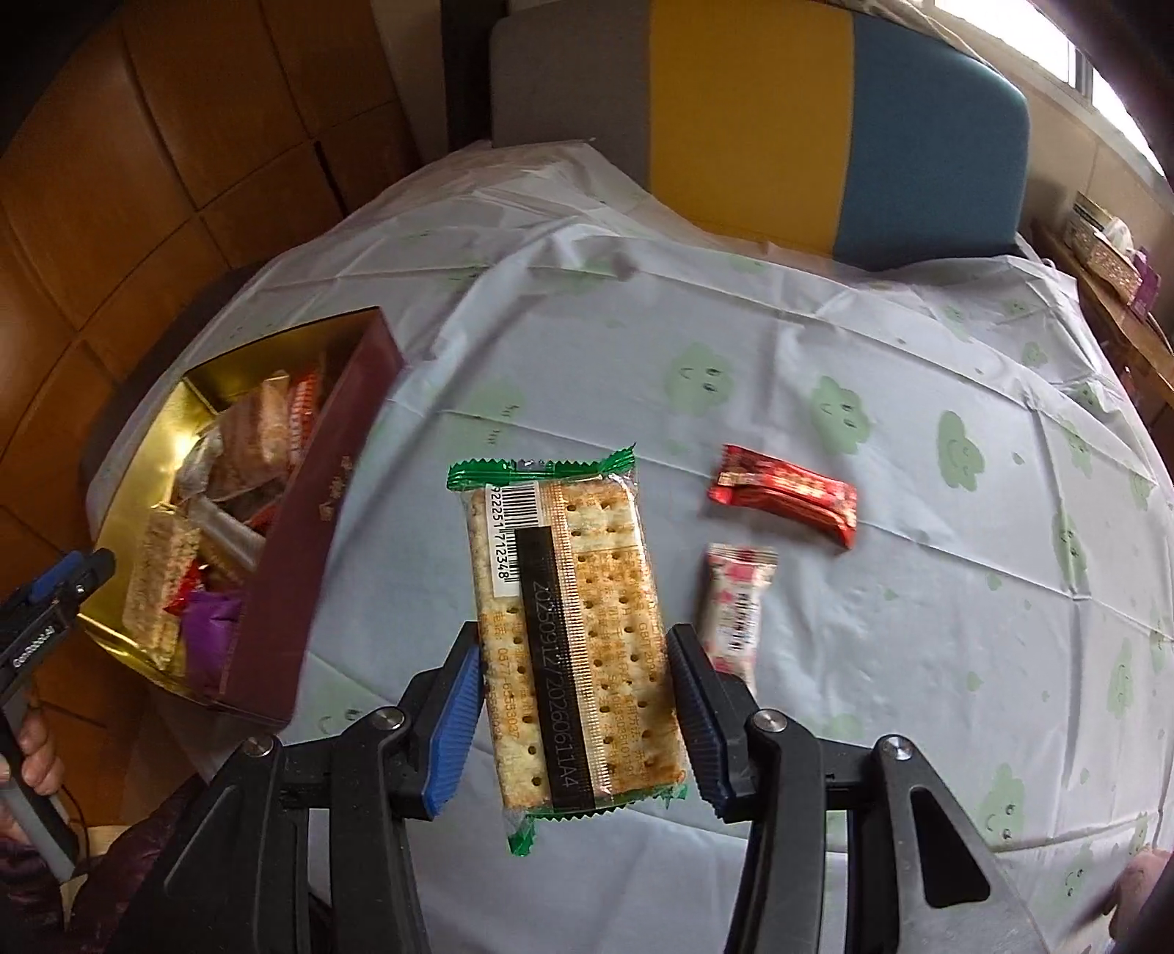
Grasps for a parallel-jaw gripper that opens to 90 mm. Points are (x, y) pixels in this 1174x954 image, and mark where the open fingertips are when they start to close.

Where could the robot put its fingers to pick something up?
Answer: [[781, 532], [793, 460]]

